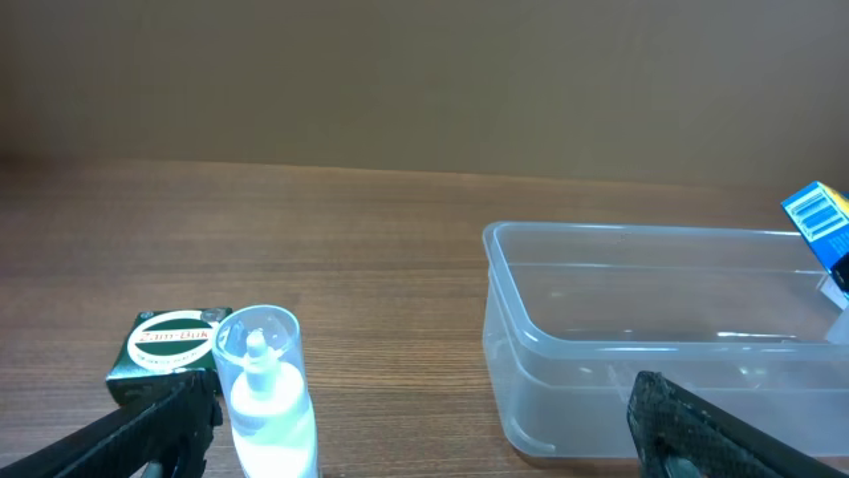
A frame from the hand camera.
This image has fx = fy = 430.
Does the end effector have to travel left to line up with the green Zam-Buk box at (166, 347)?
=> Yes.
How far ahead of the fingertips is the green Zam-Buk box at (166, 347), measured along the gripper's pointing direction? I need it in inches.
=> Approx. 5.9 in.
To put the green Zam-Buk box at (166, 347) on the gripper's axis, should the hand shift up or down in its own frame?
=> Down.
